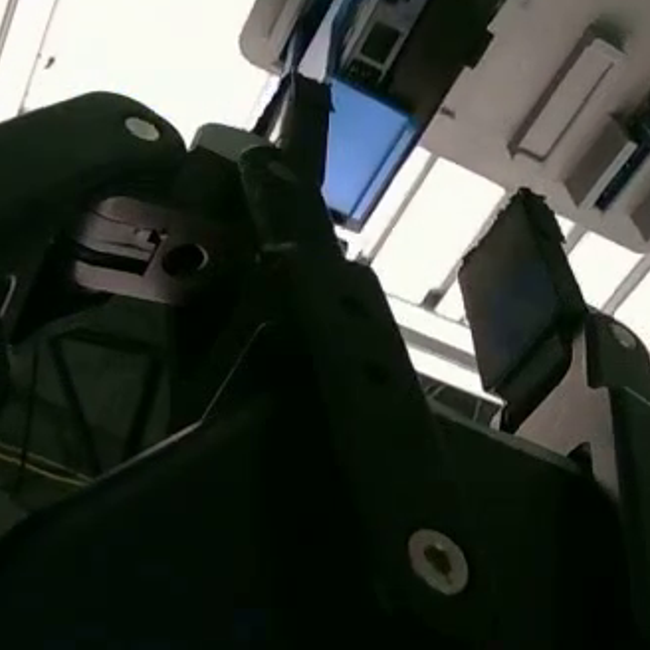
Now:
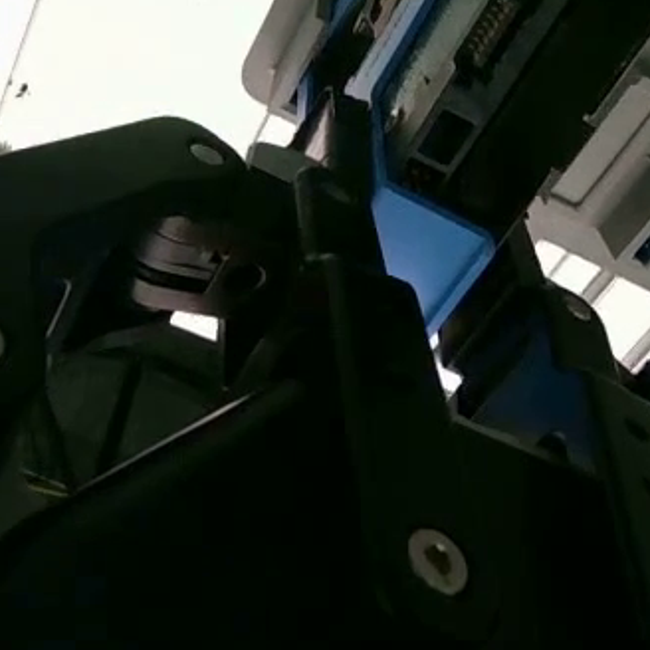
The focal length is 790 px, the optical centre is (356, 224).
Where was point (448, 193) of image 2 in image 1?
[384, 86]
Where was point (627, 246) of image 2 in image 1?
[587, 195]
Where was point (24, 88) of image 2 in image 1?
[52, 60]
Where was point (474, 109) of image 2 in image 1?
[400, 20]
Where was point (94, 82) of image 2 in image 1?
[111, 53]
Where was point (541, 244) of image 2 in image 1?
hidden
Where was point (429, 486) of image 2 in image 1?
on the gripper
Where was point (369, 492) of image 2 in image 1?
on the gripper
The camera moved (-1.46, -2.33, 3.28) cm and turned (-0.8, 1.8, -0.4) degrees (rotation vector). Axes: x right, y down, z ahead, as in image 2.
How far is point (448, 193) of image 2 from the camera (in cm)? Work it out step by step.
Same point in image 1: (384, 86)
Lens distortion: small
Without the rotation = (384, 86) rotated by (0.8, -1.8, 0.4) degrees = (360, 75)
Parallax in y = 75 - 193 = -118 px
Pixels from centre = 75 - 224 = -149 px
Depth = (focal length · move down - pixels from centre · move ahead) / parallax = (790 · (-2.33) - (-149) · 3.28) / (-118) = (-1840.7 - (-488.72)) / (-118) = -1351.98 / (-118) = 11.5 cm
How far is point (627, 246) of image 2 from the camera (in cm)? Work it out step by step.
Same point in image 1: (587, 195)
Lens distortion: small
Without the rotation = (587, 195) rotated by (0.8, -1.8, 0.4) degrees = (561, 186)
Parallax in x = 561 - 627 = -66 px
Pixels from centre = 561 - 356 = 205 px
Depth = (focal length · move right - pixels from centre · move ahead) / parallax = (790 · (-1.46) - 205 · 3.28) / (-66) = (-1153.4 - 672.4) / (-66) = -1825.8 / (-66) = 27.7 cm
